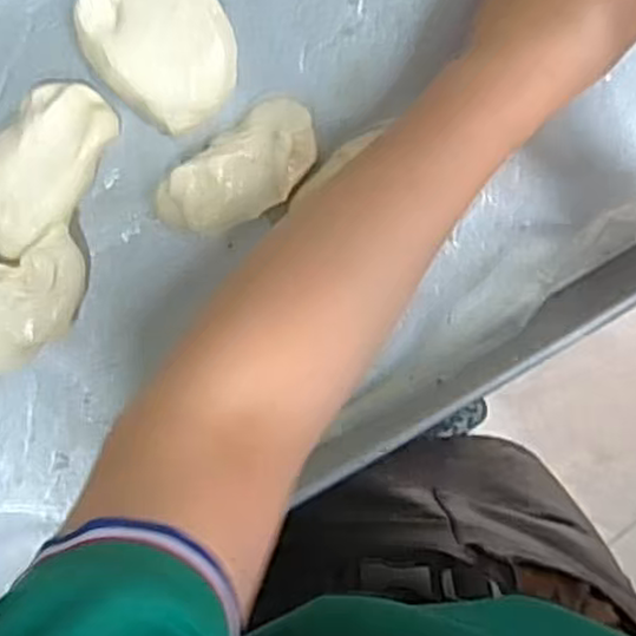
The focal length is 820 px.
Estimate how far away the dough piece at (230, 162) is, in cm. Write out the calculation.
Endpoints: (167, 225), (310, 113)
Actual size ≈ 10.2 cm
Size in pixels = √((310 - 167)² + (225 - 113)²) = 182 px
Distance from the camera = focal length × actual size / size in pixels = 820 × 10.2 / 182 = 46.0 cm
